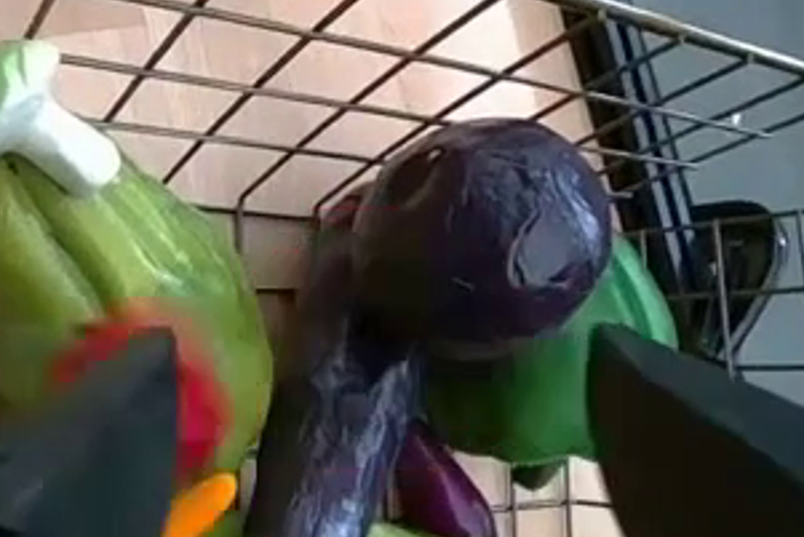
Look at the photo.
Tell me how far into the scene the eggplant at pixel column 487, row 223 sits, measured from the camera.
Maybe 21.1 cm.
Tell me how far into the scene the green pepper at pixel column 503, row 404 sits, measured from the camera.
Maybe 26.5 cm.
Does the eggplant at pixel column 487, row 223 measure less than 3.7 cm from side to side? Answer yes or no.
No.
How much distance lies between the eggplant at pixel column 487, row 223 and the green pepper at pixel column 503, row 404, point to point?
I get 7.9 cm.
